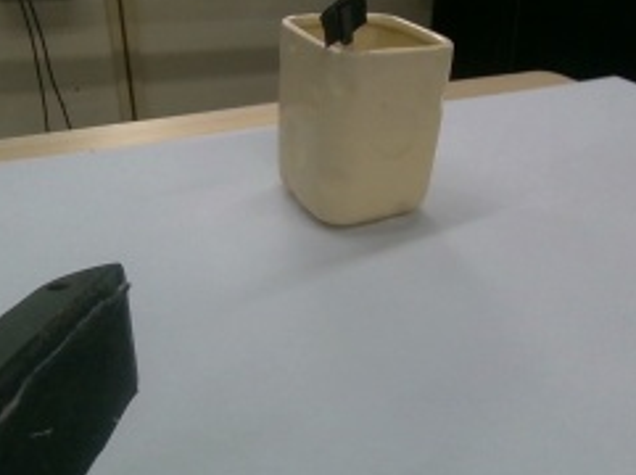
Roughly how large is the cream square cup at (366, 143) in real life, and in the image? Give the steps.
Physical size: about 13.1 cm
Opposite edges: (366, 17), (366, 220)
Size in the image = 220 - 17 = 203 px
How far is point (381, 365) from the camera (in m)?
0.256
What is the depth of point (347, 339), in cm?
26.9
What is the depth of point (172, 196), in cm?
36.7
